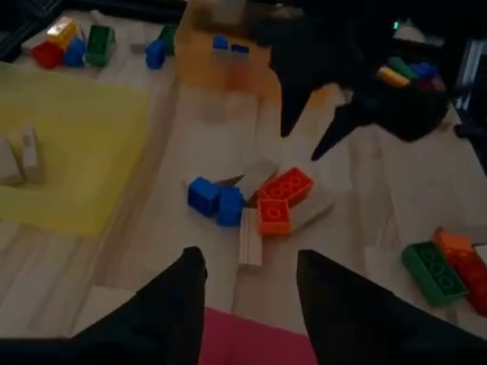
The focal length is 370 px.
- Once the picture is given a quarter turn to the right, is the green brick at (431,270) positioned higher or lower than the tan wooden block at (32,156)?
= lower
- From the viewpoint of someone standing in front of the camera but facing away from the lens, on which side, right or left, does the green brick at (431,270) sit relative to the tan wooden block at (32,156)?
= right
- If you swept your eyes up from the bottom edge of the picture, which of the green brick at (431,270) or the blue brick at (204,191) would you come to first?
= the green brick
